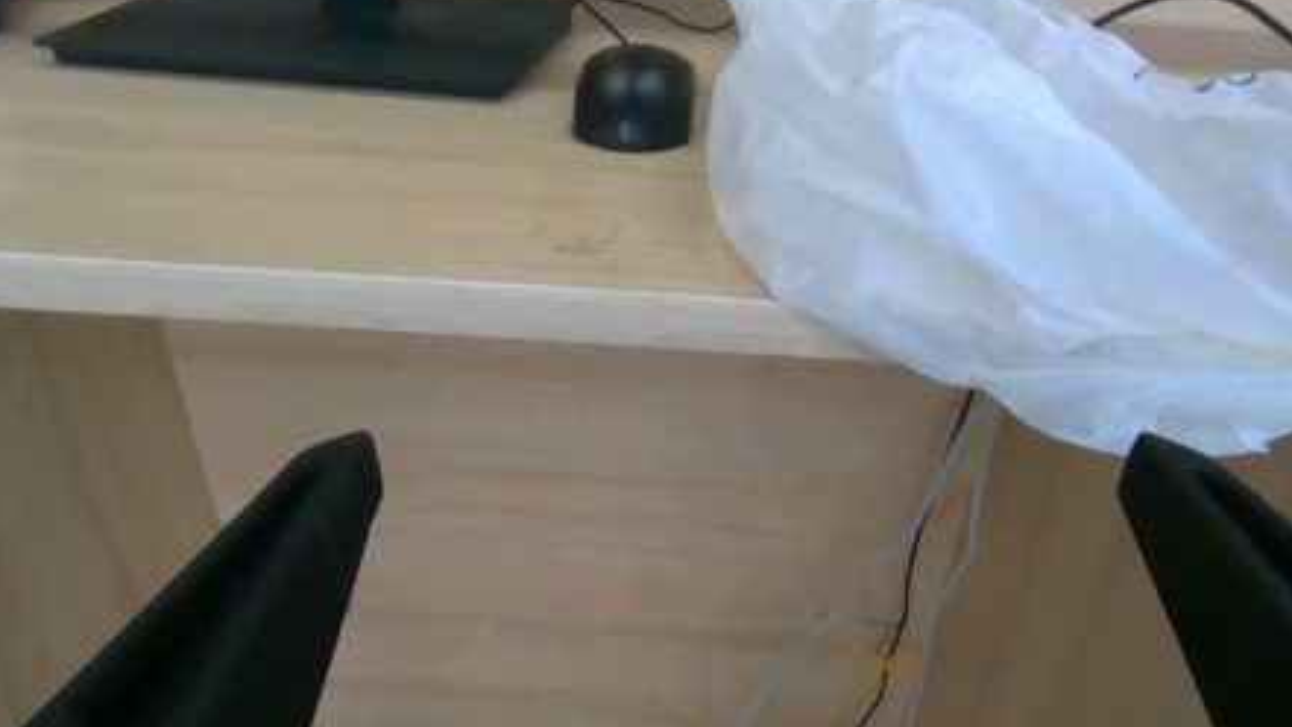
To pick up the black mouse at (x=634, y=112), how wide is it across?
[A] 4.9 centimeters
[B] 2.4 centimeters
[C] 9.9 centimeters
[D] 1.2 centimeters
A
